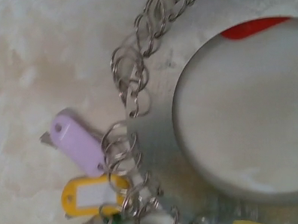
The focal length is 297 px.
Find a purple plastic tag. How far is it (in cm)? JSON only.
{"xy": [80, 141], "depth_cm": 18.8}
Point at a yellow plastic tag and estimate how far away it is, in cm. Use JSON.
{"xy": [93, 195], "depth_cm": 18.3}
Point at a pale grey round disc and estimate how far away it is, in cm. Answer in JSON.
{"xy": [262, 105], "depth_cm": 14.2}
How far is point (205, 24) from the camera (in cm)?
15.6
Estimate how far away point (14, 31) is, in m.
0.22
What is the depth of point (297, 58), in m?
0.14
